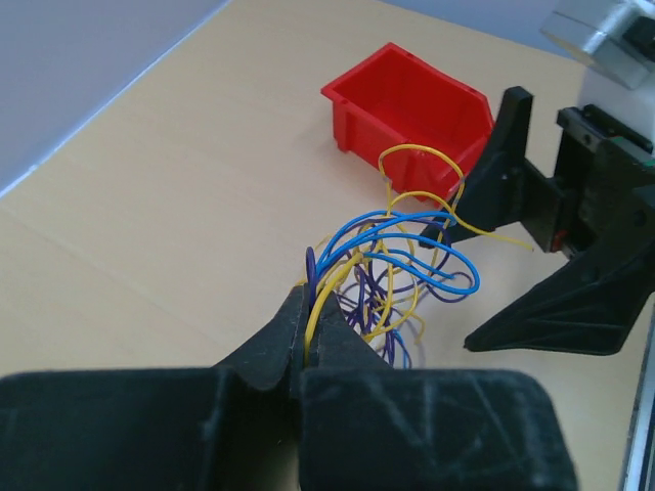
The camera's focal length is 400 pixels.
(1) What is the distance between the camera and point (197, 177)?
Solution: 19.1 in
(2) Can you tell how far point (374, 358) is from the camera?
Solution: 3.3 in
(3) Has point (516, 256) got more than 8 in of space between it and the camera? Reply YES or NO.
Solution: YES
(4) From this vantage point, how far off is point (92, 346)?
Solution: 15.2 in
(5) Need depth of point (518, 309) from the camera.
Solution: 8.4 in
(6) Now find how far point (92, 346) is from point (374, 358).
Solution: 15.5 in
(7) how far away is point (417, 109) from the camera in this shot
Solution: 20.1 in
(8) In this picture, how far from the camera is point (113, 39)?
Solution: 20.5 in
